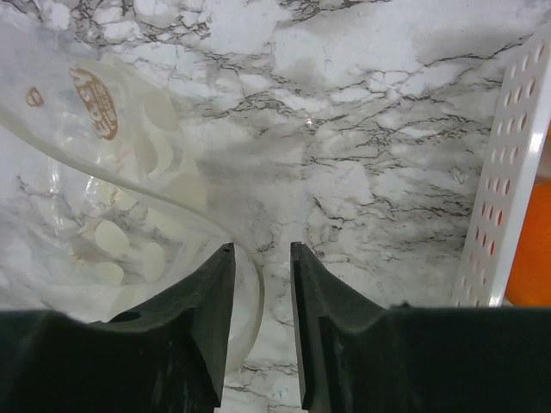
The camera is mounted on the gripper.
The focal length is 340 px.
Can you tell how far point x=349, y=32 is from the camera?

The depth is 21.5cm.

Tell me the distance between point x=196, y=330 and point x=144, y=181.

That's roughly 22.4cm.

Seen from the camera, which is farther off, point x=196, y=330 or point x=322, y=252?

Point x=322, y=252, by depth.

is point x=144, y=181 further away than 10cm from cam
Answer yes or no.

yes

Report the depth value at point x=368, y=117.

Close to 21.9cm.

How far away does point x=216, y=175 sit from the point where this was shot?

Approximately 25.4cm.

Could you estimate how far point x=247, y=189 is from the camera?

I'd say 24.9cm.

